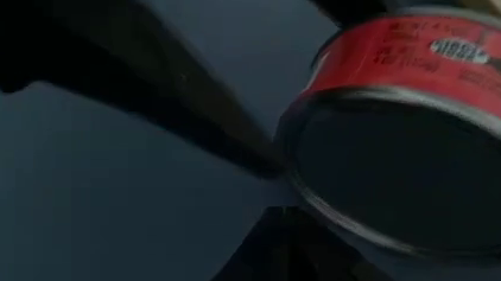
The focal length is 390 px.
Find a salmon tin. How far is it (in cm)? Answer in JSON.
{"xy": [430, 131], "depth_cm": 9.0}
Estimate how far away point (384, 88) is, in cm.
9.0
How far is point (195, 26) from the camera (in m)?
0.210
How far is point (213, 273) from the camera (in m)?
0.145
